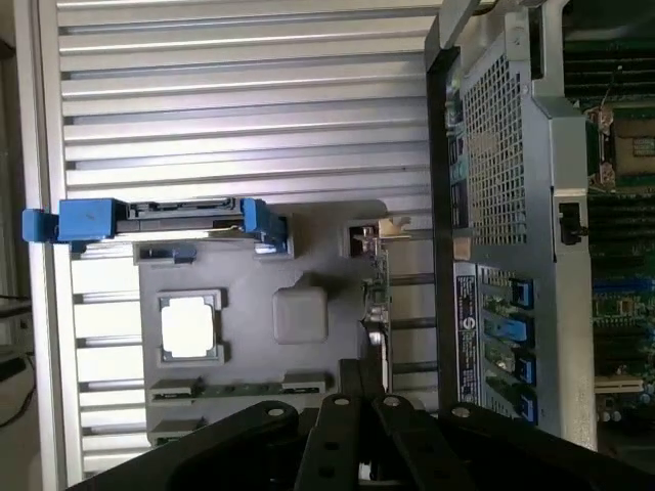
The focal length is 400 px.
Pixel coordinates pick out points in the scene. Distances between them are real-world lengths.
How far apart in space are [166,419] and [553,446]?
0.342m

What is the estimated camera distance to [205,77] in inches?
14.21

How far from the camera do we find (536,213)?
20.0 cm

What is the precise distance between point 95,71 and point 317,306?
0.320 metres

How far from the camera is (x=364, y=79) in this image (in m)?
0.359

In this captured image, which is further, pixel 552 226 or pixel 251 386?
pixel 251 386

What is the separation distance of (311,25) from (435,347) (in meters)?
0.309

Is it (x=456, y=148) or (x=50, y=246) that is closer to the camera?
(x=456, y=148)

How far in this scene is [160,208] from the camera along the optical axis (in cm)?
20.3

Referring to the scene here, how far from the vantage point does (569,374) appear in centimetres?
18.6

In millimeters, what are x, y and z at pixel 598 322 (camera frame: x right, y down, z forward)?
(230, 62, 337)

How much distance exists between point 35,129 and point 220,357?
0.860 feet

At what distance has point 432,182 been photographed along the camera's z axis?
0.340 metres

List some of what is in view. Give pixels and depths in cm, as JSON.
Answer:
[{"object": "ram", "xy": [245, 388], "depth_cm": 34.3}, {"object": "square processor", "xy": [189, 329], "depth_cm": 33.7}, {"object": "grey fixture tray", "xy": [307, 246], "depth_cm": 35.1}, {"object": "metal bracket", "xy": [375, 286], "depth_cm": 28.7}]

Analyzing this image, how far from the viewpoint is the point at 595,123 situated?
33.5 centimetres

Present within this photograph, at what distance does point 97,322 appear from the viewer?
358mm

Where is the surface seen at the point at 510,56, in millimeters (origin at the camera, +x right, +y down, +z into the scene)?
(93, -98, 202)

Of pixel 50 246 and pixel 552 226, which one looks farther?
pixel 50 246
